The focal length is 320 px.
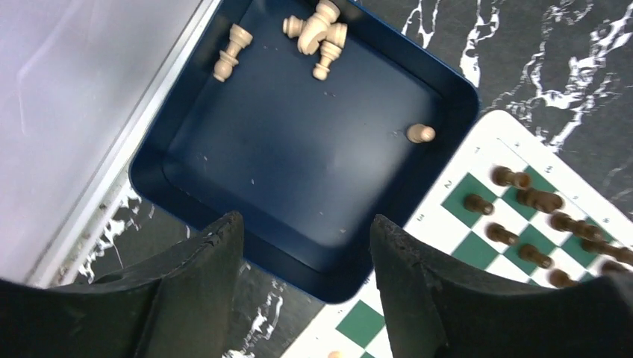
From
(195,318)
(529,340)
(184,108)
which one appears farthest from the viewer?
(184,108)

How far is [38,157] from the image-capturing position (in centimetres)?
22.6

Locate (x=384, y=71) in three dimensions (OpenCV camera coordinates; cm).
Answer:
(6.0, -9.0, 26.0)

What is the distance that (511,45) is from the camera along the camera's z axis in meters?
0.262

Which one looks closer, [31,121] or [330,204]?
[31,121]

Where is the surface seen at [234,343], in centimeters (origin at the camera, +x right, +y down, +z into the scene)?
(-7.1, 14.9, 29.7)

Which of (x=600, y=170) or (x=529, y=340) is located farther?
(x=600, y=170)

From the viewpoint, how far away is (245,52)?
0.256 meters

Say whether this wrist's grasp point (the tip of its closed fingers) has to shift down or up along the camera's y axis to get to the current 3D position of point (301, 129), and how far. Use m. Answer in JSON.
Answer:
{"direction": "up", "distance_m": 0.061}

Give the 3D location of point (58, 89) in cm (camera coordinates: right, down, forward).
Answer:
(-16.2, -6.0, 20.5)

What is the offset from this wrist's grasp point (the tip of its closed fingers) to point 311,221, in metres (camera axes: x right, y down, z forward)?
(0.003, 0.016, 0.129)

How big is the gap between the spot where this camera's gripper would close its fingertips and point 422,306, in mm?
76

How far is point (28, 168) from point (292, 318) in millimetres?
237

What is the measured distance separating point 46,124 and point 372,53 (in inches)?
9.46

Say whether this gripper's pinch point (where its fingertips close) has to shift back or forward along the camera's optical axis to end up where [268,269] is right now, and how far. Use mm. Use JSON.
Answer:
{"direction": "forward", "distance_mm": 78}

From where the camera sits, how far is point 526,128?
0.892ft

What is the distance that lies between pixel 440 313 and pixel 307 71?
0.225m

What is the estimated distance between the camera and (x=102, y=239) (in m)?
0.280

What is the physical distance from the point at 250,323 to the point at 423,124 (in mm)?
232

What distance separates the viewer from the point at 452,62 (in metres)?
0.263

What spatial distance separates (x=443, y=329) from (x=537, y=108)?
27.5 cm

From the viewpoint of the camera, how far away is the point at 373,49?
0.843ft

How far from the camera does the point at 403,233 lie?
0.372 feet

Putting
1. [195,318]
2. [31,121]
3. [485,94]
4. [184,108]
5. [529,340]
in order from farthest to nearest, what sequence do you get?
[485,94] → [184,108] → [31,121] → [195,318] → [529,340]

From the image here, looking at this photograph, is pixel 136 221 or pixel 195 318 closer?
pixel 195 318

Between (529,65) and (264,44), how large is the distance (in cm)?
21.9

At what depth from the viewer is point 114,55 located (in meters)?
0.233
